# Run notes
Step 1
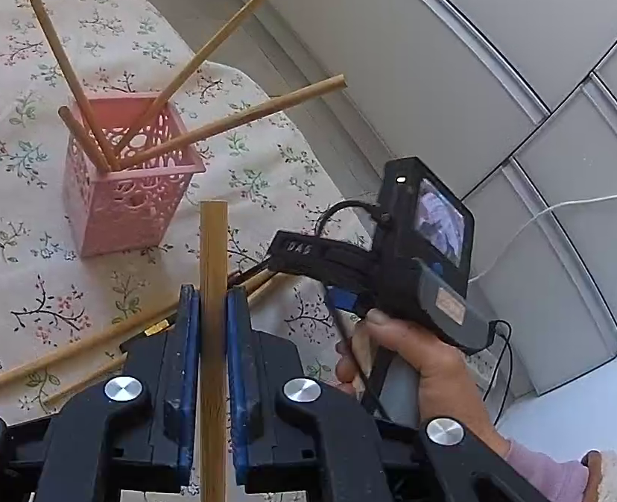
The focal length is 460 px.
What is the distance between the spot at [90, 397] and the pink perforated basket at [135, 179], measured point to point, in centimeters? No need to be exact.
Best guess: 21 cm.

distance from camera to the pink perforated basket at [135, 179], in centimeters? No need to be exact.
About 26 cm from the camera.

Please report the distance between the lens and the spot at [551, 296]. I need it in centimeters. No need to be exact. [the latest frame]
Somewhere near 78 cm.

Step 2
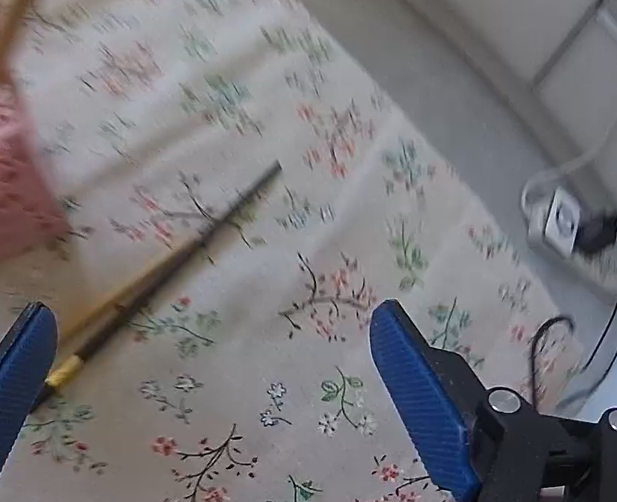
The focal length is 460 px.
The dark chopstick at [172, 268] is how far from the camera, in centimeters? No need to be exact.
It's about 24 cm away.

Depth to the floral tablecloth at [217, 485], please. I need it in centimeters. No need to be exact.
Estimated at 20 cm.

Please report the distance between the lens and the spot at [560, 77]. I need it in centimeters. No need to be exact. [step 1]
Its depth is about 66 cm.

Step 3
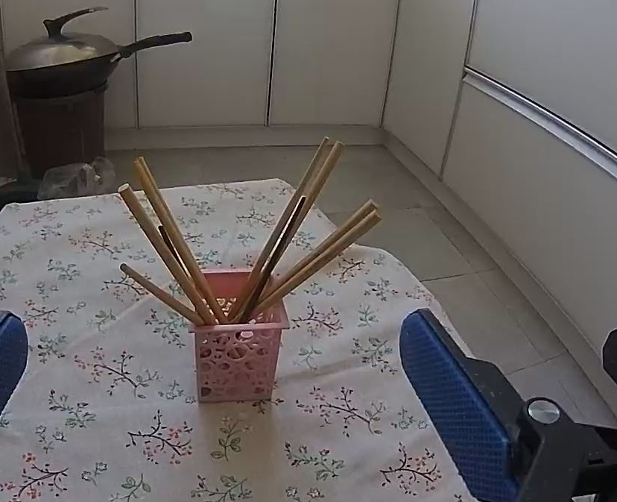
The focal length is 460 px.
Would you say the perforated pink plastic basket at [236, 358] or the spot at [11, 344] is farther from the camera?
Farther: the perforated pink plastic basket at [236, 358]

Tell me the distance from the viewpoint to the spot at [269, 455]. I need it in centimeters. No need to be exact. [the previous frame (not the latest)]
It's about 22 cm away.

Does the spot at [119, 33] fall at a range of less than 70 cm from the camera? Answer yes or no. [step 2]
yes

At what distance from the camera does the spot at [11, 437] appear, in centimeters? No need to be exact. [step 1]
Somewhere near 6 cm.

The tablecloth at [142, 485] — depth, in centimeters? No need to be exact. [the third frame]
It's 32 cm away.

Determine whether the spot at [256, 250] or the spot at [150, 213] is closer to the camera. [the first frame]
It's the spot at [150, 213].

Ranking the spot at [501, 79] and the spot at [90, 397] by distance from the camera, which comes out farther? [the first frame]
I'd go with the spot at [501, 79].

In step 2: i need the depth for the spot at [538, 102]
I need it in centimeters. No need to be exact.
Looks like 67 cm.

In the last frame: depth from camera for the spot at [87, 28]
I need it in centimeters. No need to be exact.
The depth is 104 cm.

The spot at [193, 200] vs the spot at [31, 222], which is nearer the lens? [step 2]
The spot at [31, 222] is nearer.

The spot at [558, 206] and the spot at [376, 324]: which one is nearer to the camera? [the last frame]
That would be the spot at [376, 324].

